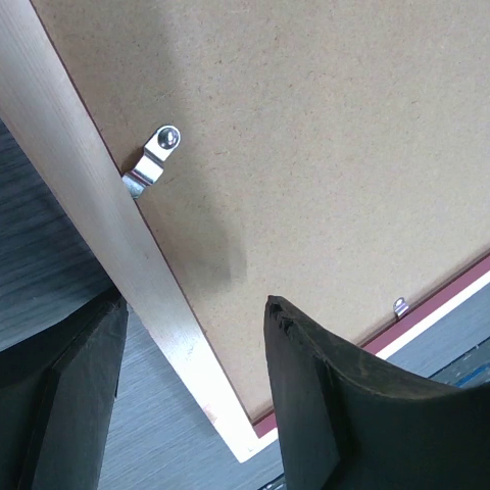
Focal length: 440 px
Q: The small metal clip at (x=146, y=170) left of the gripper?
A: Yep
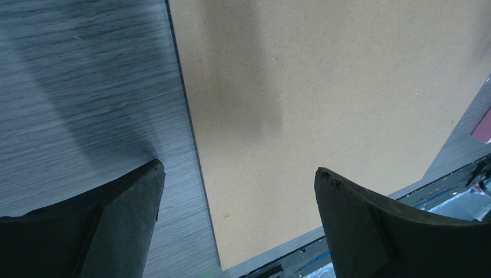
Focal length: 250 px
Q: The brown board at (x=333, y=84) left of the gripper?
A: Nope
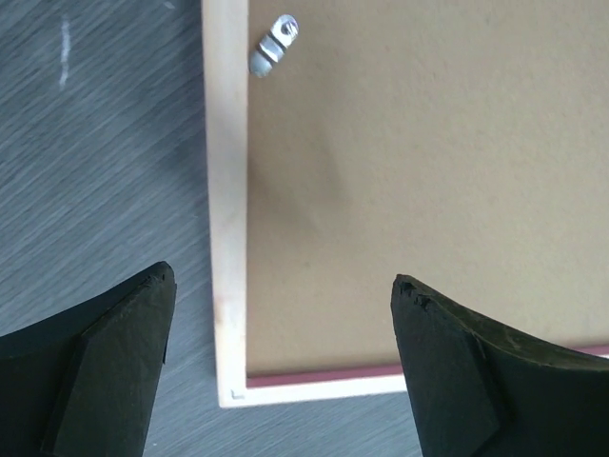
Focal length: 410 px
Q: The brown board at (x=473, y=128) left of the gripper?
A: Nope
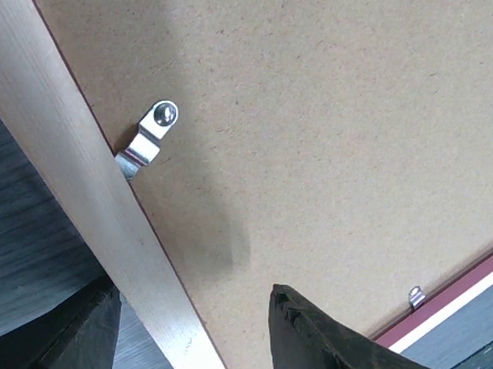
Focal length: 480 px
Q: The small metal clip at (x=414, y=296) left of the gripper?
A: Nope
